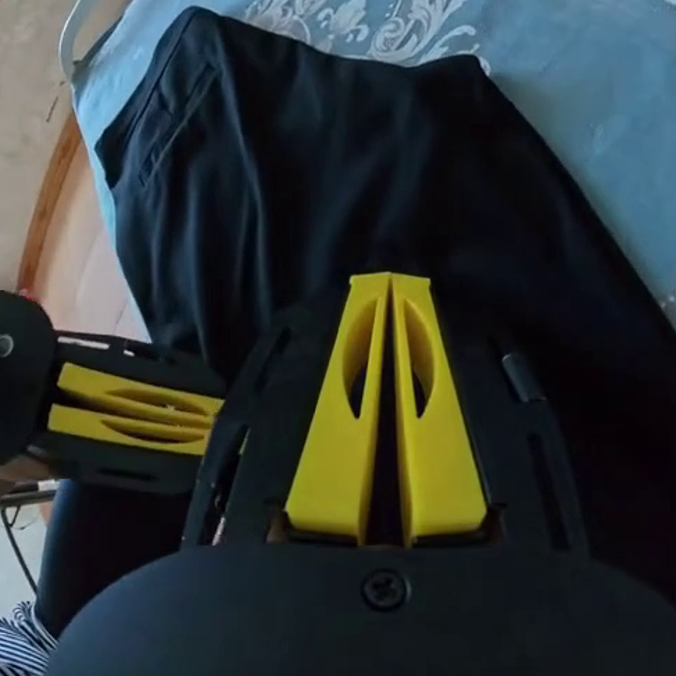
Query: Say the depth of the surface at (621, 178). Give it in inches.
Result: 5.9 inches
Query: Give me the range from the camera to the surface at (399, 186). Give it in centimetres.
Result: 20.7 centimetres
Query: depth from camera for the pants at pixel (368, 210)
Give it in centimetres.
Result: 22.2 centimetres
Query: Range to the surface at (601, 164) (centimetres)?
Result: 15.4 centimetres
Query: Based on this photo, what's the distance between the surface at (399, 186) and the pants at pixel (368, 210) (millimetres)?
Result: 24 millimetres
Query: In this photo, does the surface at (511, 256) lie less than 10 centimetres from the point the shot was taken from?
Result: no
